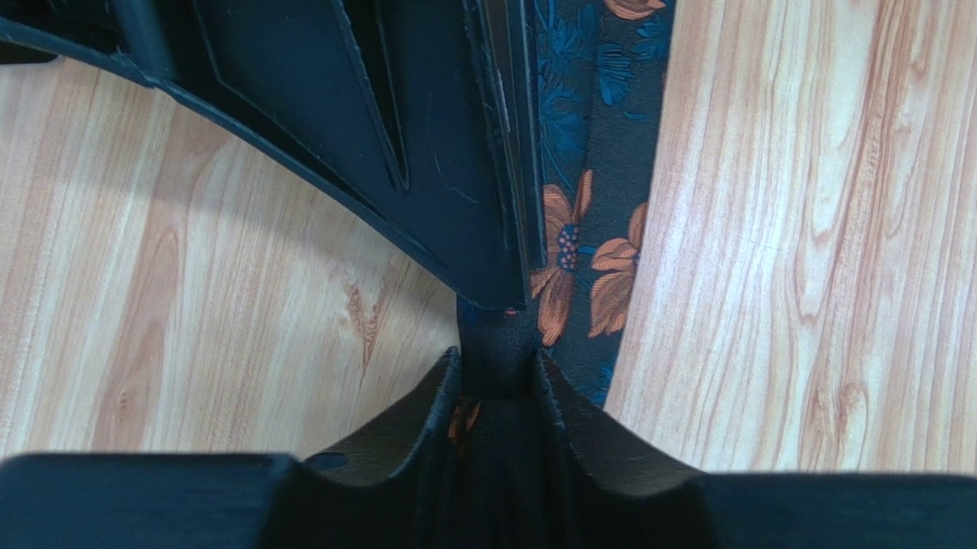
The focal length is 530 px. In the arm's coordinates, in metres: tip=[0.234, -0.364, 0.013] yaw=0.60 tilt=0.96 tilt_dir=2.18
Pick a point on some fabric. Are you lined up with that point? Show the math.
Fabric: pixel (602, 37)
Where the gripper would land if it went straight down: (496, 365)
Gap right in the picture ≈ 0.031 m
Gap up in the picture ≈ 0.094 m
Picture right, in the arm's axes = (cos(yaw), sin(yaw)) = (cos(0.60), sin(0.60)) = (0.825, 0.565)
Picture up, in the arm's axes = (-sin(yaw), cos(yaw)) = (-0.565, 0.825)
Move = gap right × picture right + gap up × picture up = 0.031 × (0.825, 0.565) + 0.094 × (-0.565, 0.825) = (-0.028, 0.095) m
Goal = tip + move = (0.234, -0.364) + (-0.028, 0.095) = (0.206, -0.269) m
Length of the move = √((-0.028)² + 0.095²) = 0.099 m
Lined up (within 0.02 m)? 0.099 ≥ 0.02, so no
